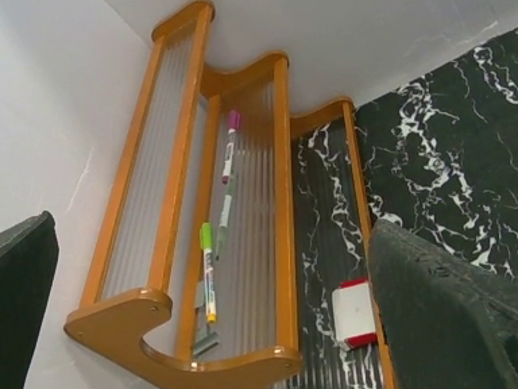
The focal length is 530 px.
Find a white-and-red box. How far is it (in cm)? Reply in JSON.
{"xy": [352, 299], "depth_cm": 62.6}
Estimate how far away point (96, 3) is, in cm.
73.7
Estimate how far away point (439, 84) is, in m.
0.780
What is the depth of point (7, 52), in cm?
54.7
